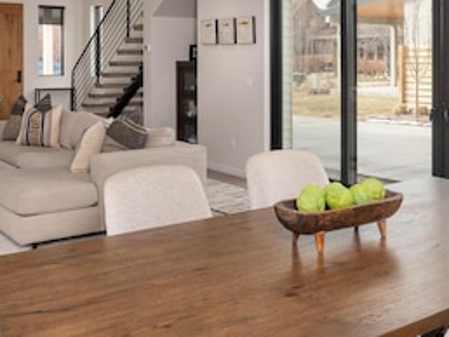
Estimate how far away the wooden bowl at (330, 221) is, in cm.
205.3
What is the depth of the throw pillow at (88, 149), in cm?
544.1
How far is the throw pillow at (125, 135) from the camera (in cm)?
550.8
